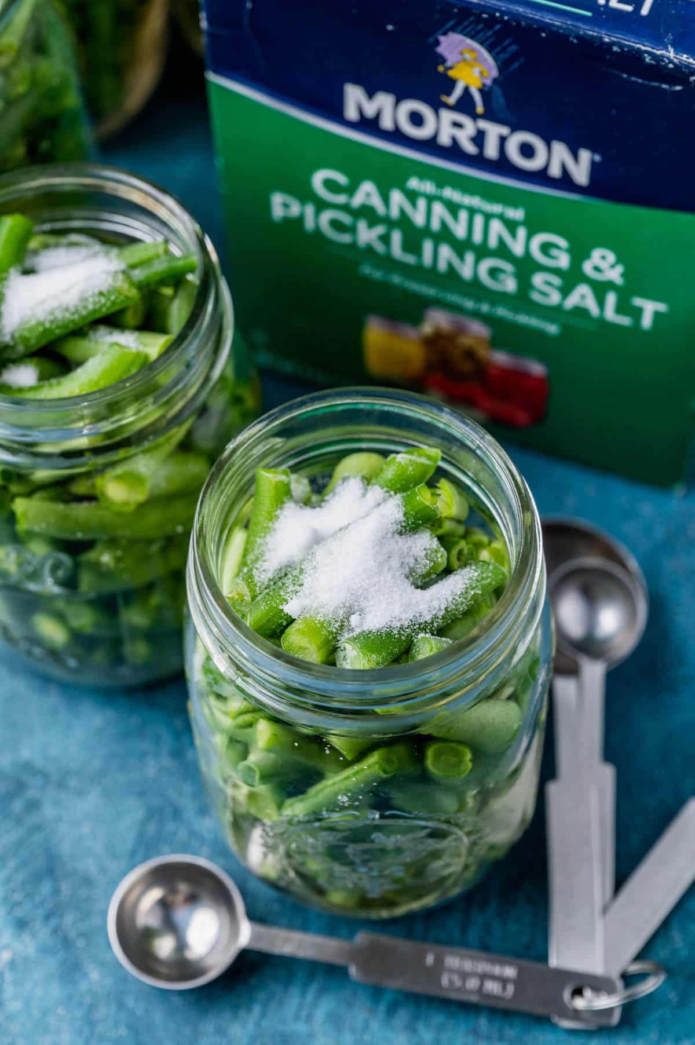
am i right that the jar mouth seen at (401, 676) is further from camera than the green bean piece seen at (105, 519)
(Y/N) Answer: N
What depth does the camera see the glass mason jar seen at (366, 715) at (cm)? Answer: Approx. 41.2cm
From the camera's viewpoint, is the surface at (444, 687) closer in than the measuring spoon handle seen at (478, 978)? (Y/N) Answer: Y
The surface at (650, 251) closer than 90cm to the lens? (Y/N) Answer: Y
Given the surface at (347, 599) and the surface at (70, 693), return the one closer to the camera. Answer: The surface at (347, 599)
